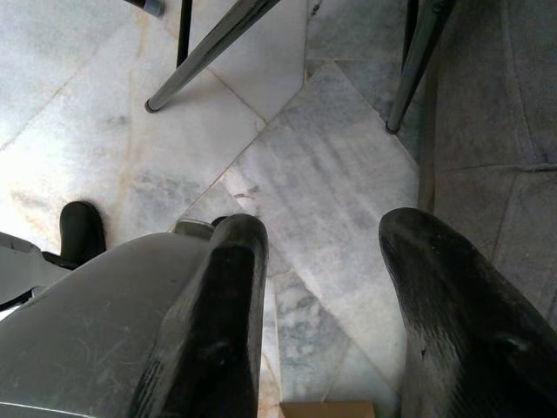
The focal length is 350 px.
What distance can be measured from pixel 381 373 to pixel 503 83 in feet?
1.851

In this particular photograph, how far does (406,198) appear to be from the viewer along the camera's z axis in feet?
2.147

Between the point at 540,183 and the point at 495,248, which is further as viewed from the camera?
the point at 495,248

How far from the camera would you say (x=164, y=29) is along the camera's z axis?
2.012 ft

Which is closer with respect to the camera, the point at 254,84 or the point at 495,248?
the point at 495,248

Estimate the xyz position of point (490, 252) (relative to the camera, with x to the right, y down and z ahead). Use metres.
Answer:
(0.194, 0.043, 0.319)

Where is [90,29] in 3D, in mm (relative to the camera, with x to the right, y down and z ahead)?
(-311, -293, 580)

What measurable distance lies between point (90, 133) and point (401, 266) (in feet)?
2.191

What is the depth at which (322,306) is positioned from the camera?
0.666 m

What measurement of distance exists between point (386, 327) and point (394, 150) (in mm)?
334

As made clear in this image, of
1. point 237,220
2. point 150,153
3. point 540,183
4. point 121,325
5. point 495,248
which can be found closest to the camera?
point 237,220

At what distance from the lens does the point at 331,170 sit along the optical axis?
0.653 m

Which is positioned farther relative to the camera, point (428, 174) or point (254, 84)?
point (254, 84)

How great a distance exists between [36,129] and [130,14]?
0.261 meters

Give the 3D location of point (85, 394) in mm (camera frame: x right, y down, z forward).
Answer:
(-53, 52, 97)

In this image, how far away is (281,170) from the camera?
2.138 feet

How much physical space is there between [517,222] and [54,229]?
704mm

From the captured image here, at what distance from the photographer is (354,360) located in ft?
2.194

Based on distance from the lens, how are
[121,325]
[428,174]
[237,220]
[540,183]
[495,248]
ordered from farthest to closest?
1. [428,174]
2. [495,248]
3. [540,183]
4. [121,325]
5. [237,220]

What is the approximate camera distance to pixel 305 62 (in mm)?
645

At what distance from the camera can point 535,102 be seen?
0.886 ft

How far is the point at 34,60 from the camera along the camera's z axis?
1.957 ft

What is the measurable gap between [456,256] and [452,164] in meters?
0.363
